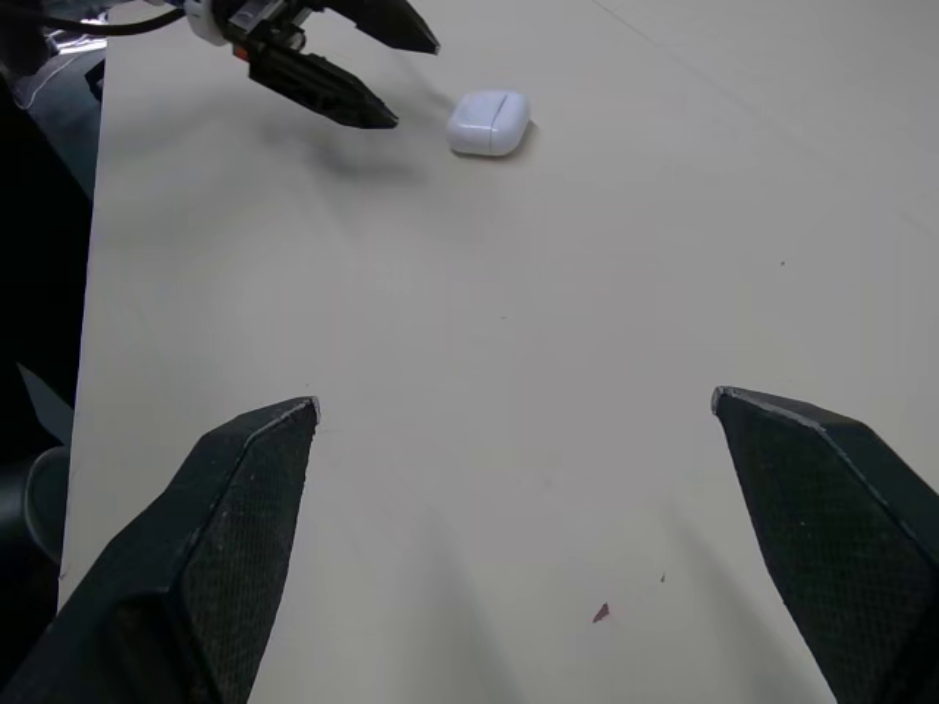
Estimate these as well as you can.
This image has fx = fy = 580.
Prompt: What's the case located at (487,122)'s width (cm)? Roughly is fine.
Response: About 5 centimeters

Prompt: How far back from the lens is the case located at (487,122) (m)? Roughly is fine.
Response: About 0.32 meters

